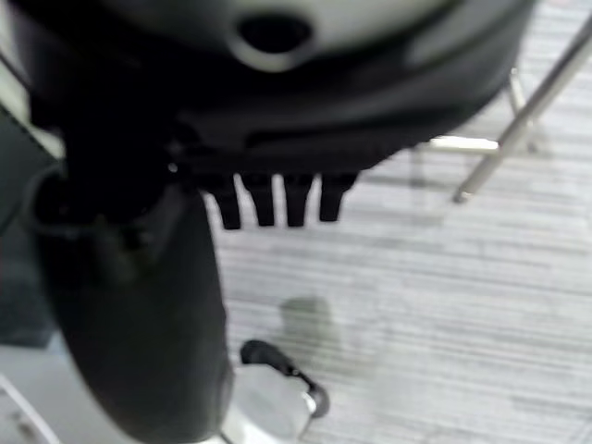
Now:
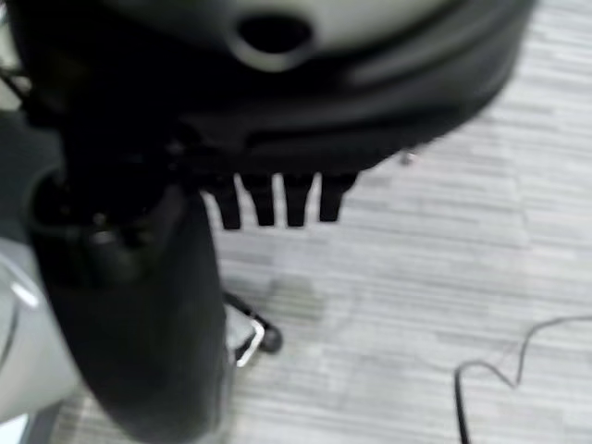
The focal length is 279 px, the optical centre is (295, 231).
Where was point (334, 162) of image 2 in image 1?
on the gripper
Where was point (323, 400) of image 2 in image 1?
out of view
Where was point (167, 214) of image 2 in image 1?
on the gripper
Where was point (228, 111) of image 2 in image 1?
on the gripper
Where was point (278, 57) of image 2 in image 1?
on the gripper
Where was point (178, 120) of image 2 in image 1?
on the gripper
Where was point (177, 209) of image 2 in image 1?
on the gripper
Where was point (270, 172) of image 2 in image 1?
on the gripper
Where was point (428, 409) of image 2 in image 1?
out of view
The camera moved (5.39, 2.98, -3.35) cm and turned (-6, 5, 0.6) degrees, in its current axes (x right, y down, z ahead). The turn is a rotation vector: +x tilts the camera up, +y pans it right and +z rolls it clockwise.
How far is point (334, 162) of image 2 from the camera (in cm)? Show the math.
Same point in image 1: it moves with the camera, so can't triangulate
Depth ≈ 6.6 cm
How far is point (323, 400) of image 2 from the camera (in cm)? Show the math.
Same point in image 1: out of view, so can't triangulate
Depth ≈ 59.7 cm
